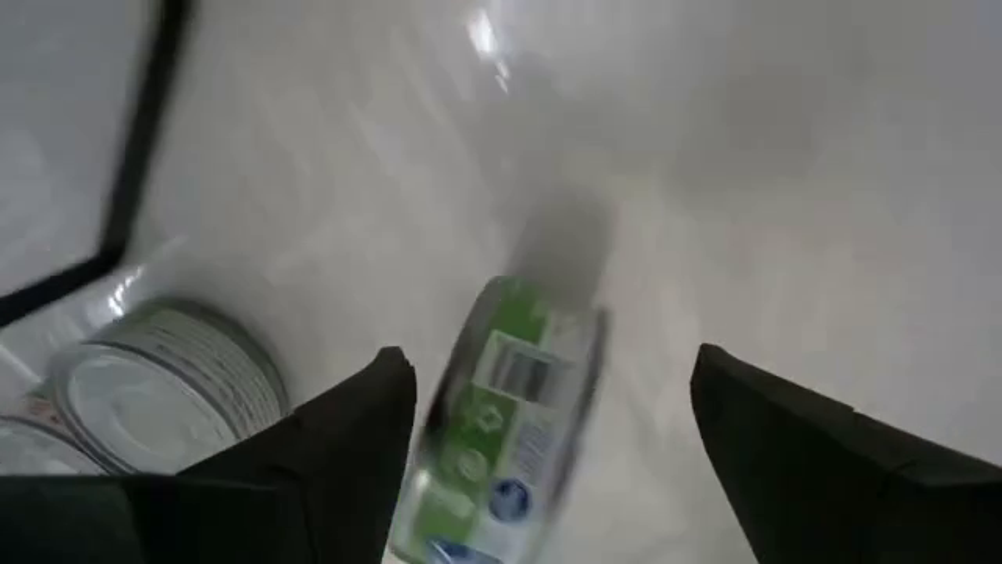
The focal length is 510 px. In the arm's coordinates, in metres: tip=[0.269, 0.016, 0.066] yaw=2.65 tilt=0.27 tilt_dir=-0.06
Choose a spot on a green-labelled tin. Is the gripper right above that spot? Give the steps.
Green-labelled tin: at (501, 423)
Going straight down, the gripper lands at: (553, 375)
Gap right in the picture ≈ -0.008 m
Gap up in the picture ≈ -0.002 m
Picture right, in the arm's axes = (cos(yaw), sin(yaw)) = (cos(2.65), sin(2.65)) = (-0.882, 0.472)
Picture up, in the arm's axes = (-sin(yaw), cos(yaw)) = (-0.472, -0.882)
Move = gap right * picture right + gap up * picture up = -0.008 * (-0.882, 0.472) + (-0.002) * (-0.472, -0.882) = (0.008, -0.002) m
Target = tip + move = (0.269, 0.016) + (0.008, -0.002) = (0.277, 0.014) m
Length of the move = sqrt(0.008^2 + (-0.002)^2) = 0.008 m
Lined up (within 0.02 m)? 0.008 < 0.02, so yes
